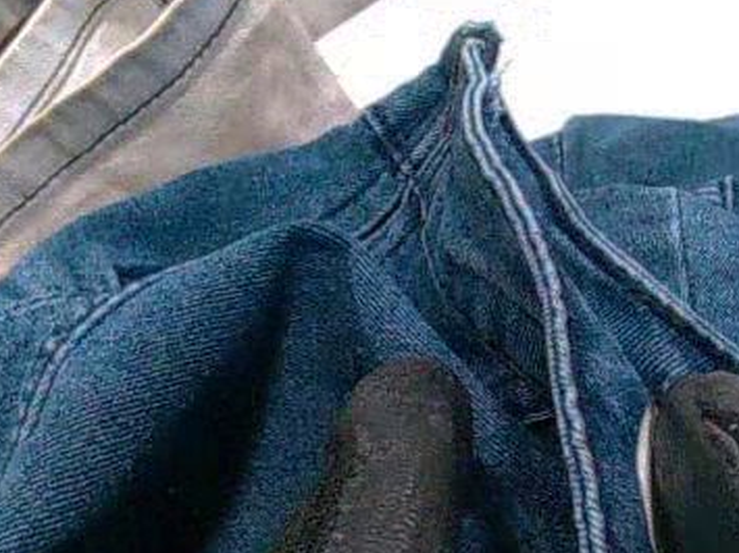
Operator: Do you have the denim in sight? Yes or no?
Robot: yes
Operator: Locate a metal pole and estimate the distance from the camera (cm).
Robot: This photo doesn't show any metal pole.
Operator: Quick one: depth of the spot at (471, 146)? Round it.
Robot: about 12 cm
